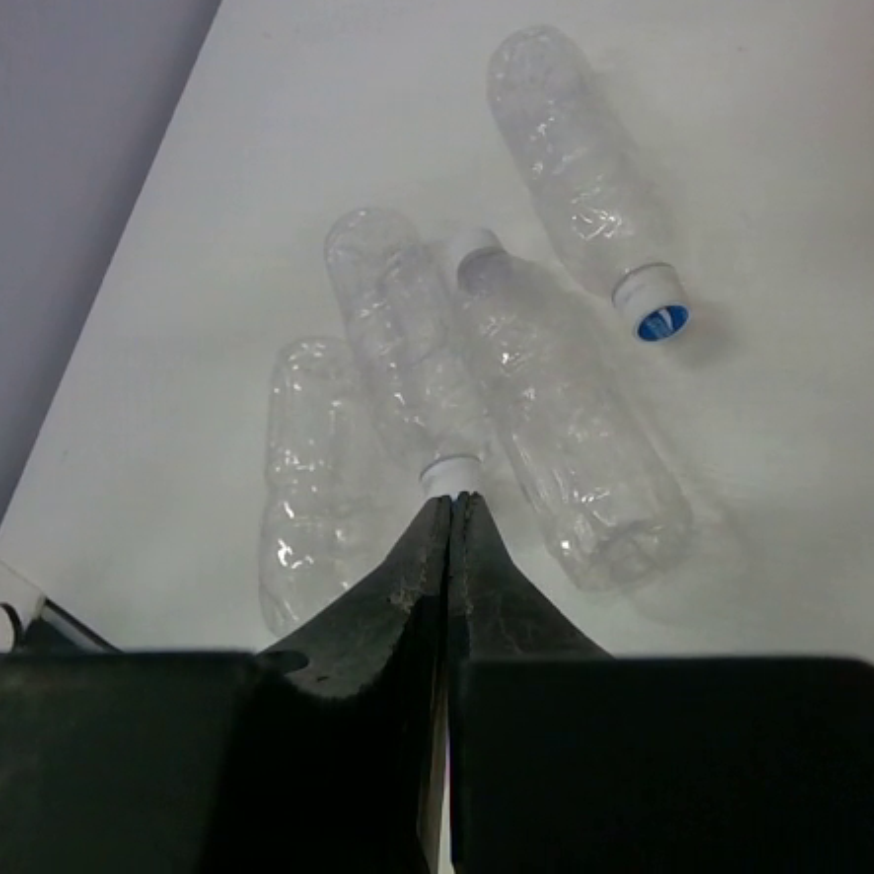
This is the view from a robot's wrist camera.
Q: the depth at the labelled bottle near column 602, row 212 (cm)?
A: roughly 43.0 cm
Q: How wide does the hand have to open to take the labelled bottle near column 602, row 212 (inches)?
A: roughly 2.5 in
